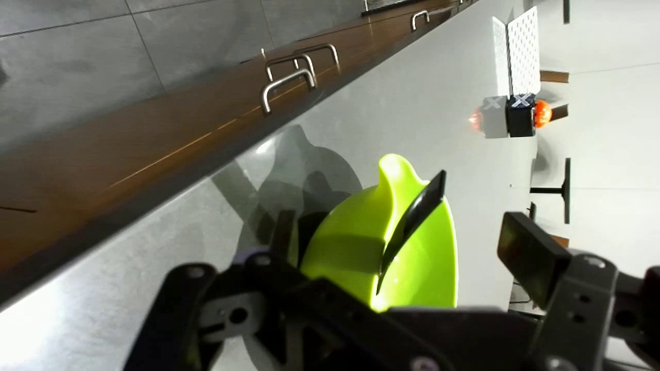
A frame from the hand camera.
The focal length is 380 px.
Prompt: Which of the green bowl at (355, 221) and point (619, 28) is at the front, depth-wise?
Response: green bowl at (355, 221)

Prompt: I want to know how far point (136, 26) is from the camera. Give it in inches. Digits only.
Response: 43.7

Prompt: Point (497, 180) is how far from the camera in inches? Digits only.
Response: 42.5

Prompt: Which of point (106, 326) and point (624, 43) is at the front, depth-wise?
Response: point (106, 326)

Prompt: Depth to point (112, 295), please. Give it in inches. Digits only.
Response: 7.1

